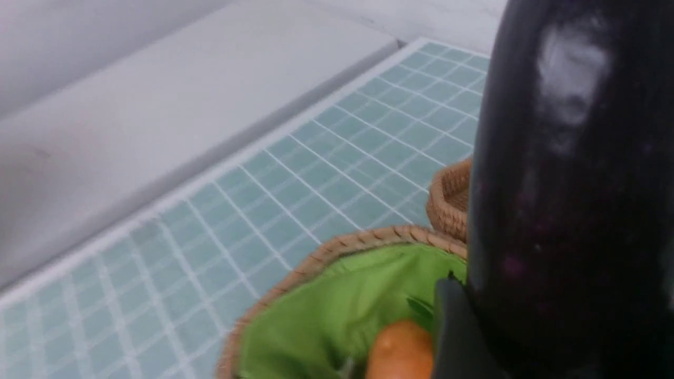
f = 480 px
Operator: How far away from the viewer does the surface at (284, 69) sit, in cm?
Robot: about 79.9 cm
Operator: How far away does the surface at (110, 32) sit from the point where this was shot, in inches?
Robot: about 36.6 in
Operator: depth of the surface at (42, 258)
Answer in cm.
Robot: about 59.9 cm
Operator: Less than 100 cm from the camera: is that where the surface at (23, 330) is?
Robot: yes
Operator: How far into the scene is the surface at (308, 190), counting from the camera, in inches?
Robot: about 23.5 in
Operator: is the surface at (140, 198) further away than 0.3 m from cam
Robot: yes
